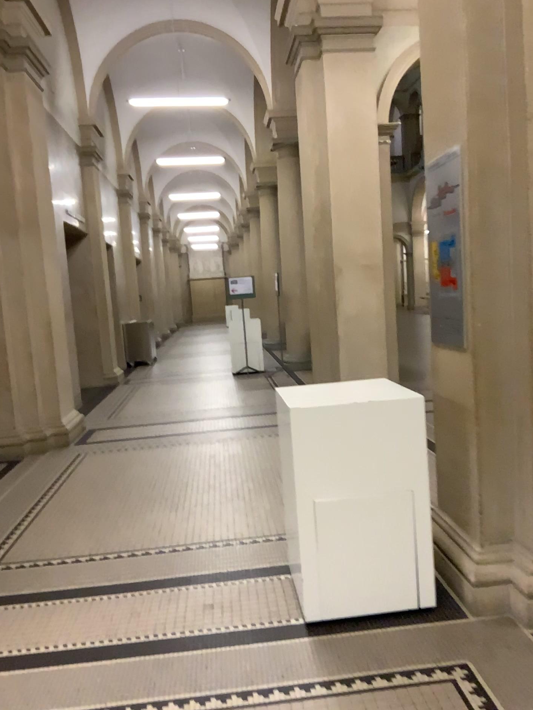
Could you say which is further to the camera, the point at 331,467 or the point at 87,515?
the point at 87,515

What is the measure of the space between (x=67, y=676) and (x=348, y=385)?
172 centimetres

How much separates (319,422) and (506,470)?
2.90 feet

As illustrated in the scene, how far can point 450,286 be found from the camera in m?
2.86

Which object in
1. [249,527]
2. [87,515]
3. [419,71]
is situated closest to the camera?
[419,71]

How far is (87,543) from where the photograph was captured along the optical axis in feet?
12.5

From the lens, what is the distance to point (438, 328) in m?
2.98

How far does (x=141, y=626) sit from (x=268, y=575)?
727 mm

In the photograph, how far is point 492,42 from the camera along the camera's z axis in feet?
8.29

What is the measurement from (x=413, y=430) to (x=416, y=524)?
0.43 m

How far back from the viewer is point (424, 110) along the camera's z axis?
3.00 meters

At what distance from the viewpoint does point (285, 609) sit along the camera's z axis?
9.44 ft

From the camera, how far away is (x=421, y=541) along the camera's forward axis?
2732mm

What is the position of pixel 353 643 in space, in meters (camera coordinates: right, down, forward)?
(0.37, 1.22, 2.57)

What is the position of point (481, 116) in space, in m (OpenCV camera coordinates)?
(0.92, -1.03, 2.60)

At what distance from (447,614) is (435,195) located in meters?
1.91

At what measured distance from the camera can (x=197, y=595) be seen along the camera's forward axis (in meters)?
3.07

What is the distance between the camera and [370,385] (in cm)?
287

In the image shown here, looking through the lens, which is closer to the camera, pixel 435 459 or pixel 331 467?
pixel 331 467

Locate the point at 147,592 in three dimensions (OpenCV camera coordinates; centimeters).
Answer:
(-62, 122, 313)

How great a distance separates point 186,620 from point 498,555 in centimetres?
147

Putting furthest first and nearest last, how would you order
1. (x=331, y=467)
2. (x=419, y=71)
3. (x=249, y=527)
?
(x=249, y=527) > (x=419, y=71) > (x=331, y=467)
